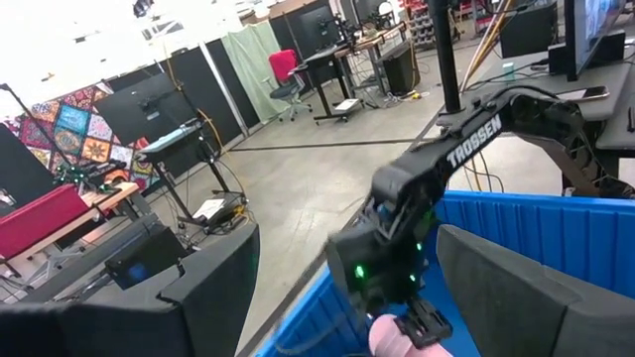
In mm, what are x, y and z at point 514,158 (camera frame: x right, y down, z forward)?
(1427, -171, 2346)

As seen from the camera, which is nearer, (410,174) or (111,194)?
(410,174)

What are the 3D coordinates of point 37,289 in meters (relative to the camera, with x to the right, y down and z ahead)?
(-1.940, 0.738, 2.179)

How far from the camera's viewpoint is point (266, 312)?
6.529 ft

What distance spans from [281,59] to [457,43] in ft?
9.13

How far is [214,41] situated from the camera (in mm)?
5079

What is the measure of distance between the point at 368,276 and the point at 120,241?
8.473 ft

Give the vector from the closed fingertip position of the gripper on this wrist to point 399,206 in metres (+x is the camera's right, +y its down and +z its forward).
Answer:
(0.080, 0.010, 0.259)

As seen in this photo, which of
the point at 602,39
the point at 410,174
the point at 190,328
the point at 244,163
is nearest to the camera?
the point at 190,328

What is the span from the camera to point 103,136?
420.8cm

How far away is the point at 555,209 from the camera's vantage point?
1.676ft

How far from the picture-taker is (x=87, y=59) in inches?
162.74

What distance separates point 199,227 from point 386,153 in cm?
200.5

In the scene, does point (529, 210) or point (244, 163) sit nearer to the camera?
point (529, 210)

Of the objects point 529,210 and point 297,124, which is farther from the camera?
point 297,124

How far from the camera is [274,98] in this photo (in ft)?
17.95

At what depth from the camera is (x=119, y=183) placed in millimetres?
2668

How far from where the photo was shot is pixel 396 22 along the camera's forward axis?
4678 mm

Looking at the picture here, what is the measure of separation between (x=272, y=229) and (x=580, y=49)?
7.885 feet

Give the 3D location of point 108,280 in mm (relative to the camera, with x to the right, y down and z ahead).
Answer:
(-1654, 772, 2487)

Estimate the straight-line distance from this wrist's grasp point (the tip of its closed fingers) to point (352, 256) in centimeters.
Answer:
27.2

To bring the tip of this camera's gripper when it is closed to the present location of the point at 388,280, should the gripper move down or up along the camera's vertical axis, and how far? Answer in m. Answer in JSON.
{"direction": "down", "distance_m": 0.104}

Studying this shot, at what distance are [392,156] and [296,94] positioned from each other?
2.87m

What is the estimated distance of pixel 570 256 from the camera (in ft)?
1.76

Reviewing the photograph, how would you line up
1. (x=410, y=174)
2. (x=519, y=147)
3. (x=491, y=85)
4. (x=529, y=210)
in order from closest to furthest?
(x=410, y=174)
(x=529, y=210)
(x=491, y=85)
(x=519, y=147)

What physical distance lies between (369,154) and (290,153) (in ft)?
4.14

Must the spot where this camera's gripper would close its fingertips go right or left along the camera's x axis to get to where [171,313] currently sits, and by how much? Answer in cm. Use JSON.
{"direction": "left", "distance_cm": 3.6}
